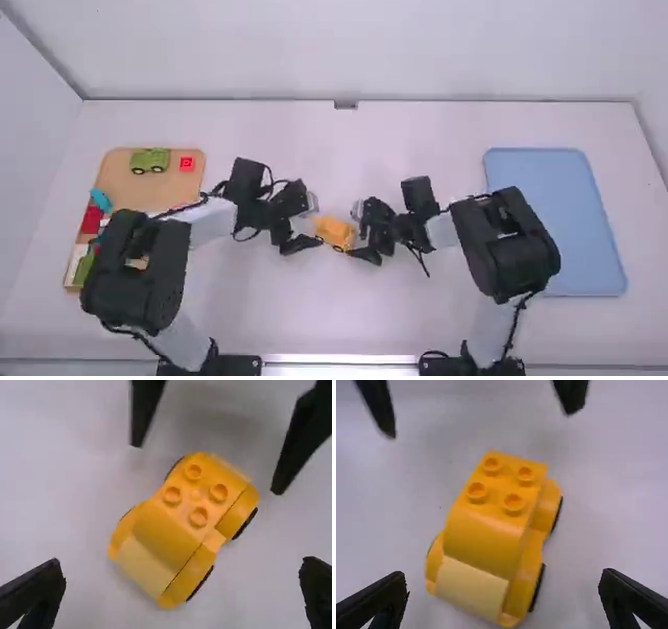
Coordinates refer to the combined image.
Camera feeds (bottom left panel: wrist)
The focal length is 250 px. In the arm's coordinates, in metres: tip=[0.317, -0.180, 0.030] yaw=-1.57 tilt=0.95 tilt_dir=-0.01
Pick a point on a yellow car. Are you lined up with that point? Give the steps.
Yellow car: at (182, 524)
Where the gripper would land, going straight down: (182, 580)
Error right in the image ≈ 0.000 m
Error up in the image ≈ 0.023 m
Image right, in the arm's axes = (cos(yaw), sin(yaw)) = (cos(-1.57), sin(-1.57)) = (0.001, -1.000)
Image up, in the arm's axes = (-sin(yaw), cos(yaw)) = (1.000, 0.001)
Move = error right × image right + error up × image up = 0.000 × (0.001, -1.000) + 0.023 × (1.000, 0.001) = (0.023, 0.000) m
Goal = tip + move = (0.317, -0.180) + (0.023, 0.000) = (0.340, -0.180) m
Length of the move = √(0.023² + 0.000²) = 0.023 m
Lined up (within 0.02 m)? 0.023 ≥ 0.02, so no
